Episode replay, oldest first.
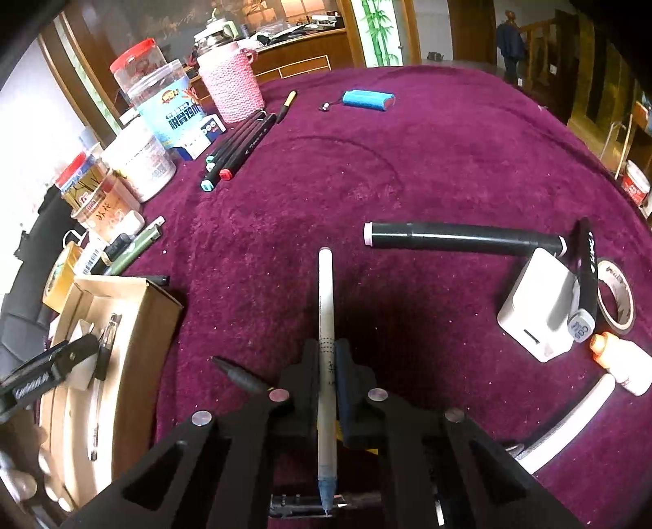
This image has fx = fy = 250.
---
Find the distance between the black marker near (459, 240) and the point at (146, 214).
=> Roughly 34.6 cm.
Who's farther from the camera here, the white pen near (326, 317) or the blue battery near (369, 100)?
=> The blue battery.
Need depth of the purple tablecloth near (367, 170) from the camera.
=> Roughly 19.8 cm.
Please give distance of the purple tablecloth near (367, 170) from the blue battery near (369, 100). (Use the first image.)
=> Roughly 15.1 cm.
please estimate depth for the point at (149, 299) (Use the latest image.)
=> Roughly 12.9 cm.
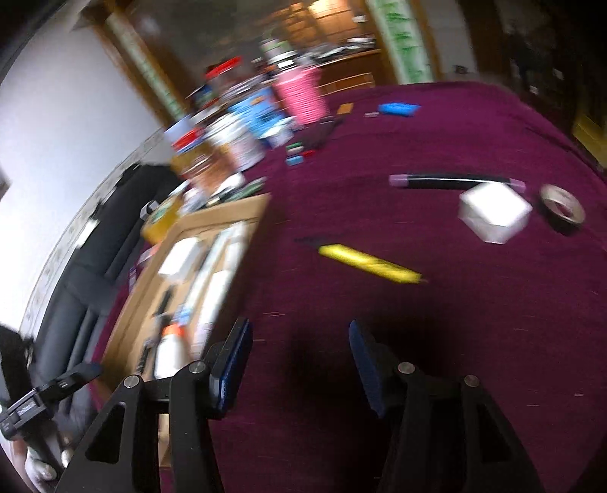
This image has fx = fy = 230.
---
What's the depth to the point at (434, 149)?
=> Roughly 24.8 cm.
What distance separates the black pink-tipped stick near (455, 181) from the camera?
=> Roughly 19.1 cm.
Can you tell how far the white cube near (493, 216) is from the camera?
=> Roughly 13.9 cm.
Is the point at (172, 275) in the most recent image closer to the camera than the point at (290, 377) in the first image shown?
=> Nope.
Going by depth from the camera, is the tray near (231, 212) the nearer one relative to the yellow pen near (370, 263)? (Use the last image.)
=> Nope.
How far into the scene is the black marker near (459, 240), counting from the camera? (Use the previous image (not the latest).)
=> Roughly 13.2 cm.
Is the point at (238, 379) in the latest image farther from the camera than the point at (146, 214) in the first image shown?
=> Nope.
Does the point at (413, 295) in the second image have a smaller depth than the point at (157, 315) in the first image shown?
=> Nope.
